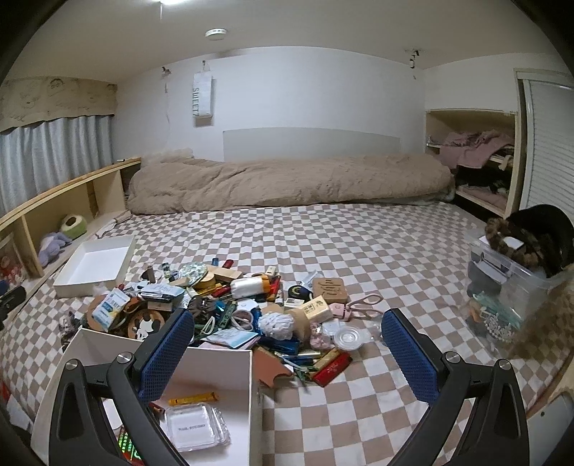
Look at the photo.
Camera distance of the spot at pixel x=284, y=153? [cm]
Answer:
Depth: 130.2 centimetres.
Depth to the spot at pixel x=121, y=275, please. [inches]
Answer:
The camera is 21.5 inches from the spot at pixel x=121, y=275.
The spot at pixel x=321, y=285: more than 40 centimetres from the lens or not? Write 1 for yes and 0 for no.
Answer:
1
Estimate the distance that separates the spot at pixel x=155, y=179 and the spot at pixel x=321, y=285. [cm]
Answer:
Close to 107.9 centimetres.
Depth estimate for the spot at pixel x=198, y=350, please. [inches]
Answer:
Maybe 9.4 inches.
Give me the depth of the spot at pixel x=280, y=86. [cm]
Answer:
Approximately 110.7 centimetres.
